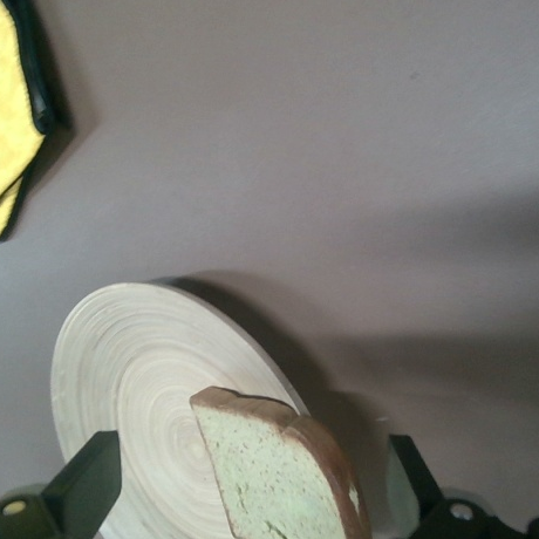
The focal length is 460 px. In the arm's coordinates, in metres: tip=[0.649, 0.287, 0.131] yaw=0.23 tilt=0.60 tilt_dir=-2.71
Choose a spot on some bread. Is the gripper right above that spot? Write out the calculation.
Bread: at (282, 472)
Going straight down, the gripper lands at: (392, 335)
Offset right in the picture ≈ -0.041 m
Offset up in the picture ≈ -0.075 m
Picture right, in the arm's axes = (cos(yaw), sin(yaw)) = (cos(0.23), sin(0.23)) = (0.974, 0.228)
Picture up, in the arm's axes = (-sin(yaw), cos(yaw)) = (-0.228, 0.974)
Move = offset right * picture right + offset up * picture up = -0.041 * (0.974, 0.228) + (-0.075) * (-0.228, 0.974) = (-0.023, -0.082) m
New position = tip + move = (0.649, 0.287) + (-0.023, -0.082) = (0.626, 0.205) m
Length of the move = sqrt((-0.023)^2 + (-0.082)^2) = 0.085 m
Lined up (within 0.02 m)? 0.085 >= 0.02, so no
